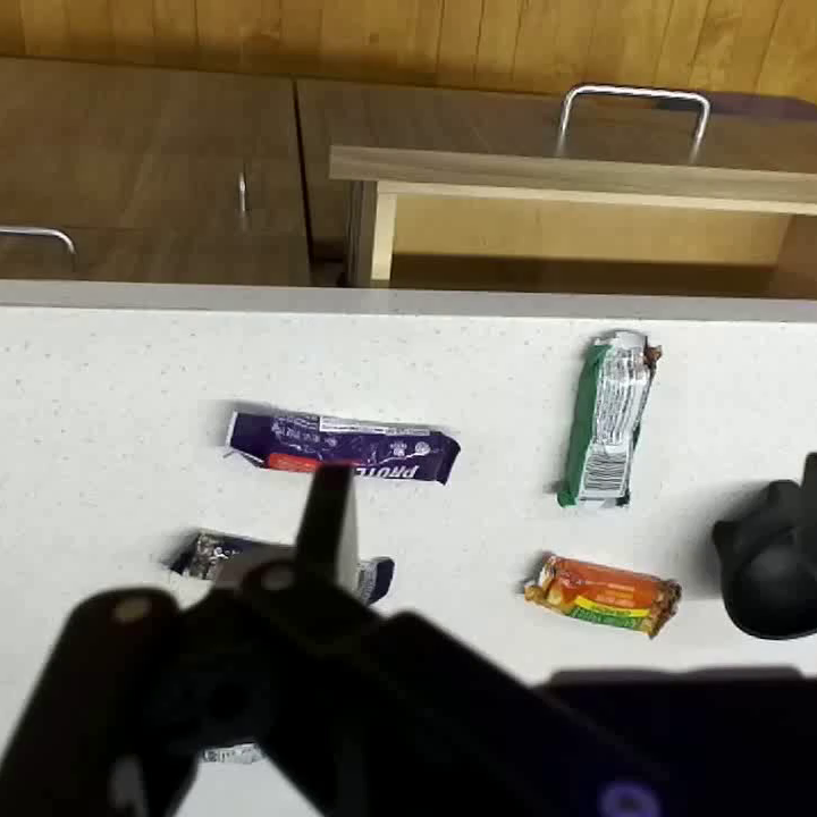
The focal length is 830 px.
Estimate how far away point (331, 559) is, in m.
0.122
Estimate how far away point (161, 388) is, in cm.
50.0
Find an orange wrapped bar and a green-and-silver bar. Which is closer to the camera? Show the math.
Orange wrapped bar: at (601, 595), depth: about 63.1 cm
Green-and-silver bar: at (611, 419), depth: about 53.5 cm
Depths: 53.5 < 63.1
Answer: green-and-silver bar
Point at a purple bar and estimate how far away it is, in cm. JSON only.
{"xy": [340, 439], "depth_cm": 52.0}
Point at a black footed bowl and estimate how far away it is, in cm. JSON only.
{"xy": [772, 583], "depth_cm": 60.4}
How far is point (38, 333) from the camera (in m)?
0.468
